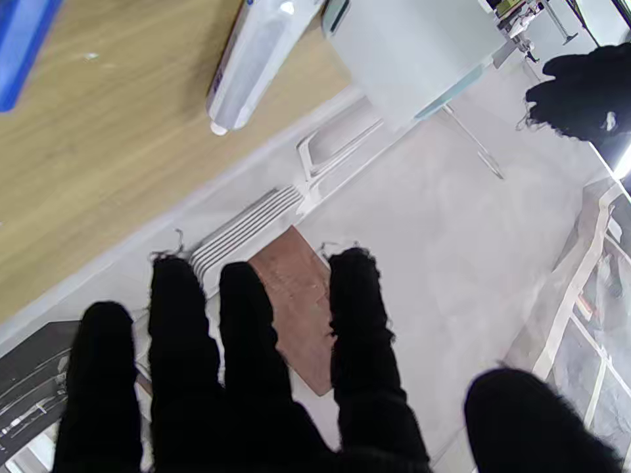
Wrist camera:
Which one is more distant from the lens: point <315, 125> or the white toothpaste tube at <257, 52>?
[a] the white toothpaste tube at <257, 52> [b] point <315, 125>
Answer: b
Please tell me the depth of the white two-compartment holder at <407, 52> as seen from the camera.
[a] 16 centimetres [b] 26 centimetres
Answer: b
The blue toothbrush at <11, 49> or point <628, 366>: which one is farther away from the camera?
[a] the blue toothbrush at <11, 49> [b] point <628, 366>
Answer: b
Point <373, 131>: less than 100 centimetres from camera?
[a] No [b] Yes
Answer: b
Is point <514, 186> farther from the camera than point <415, 401>?
[a] No [b] Yes
Answer: b
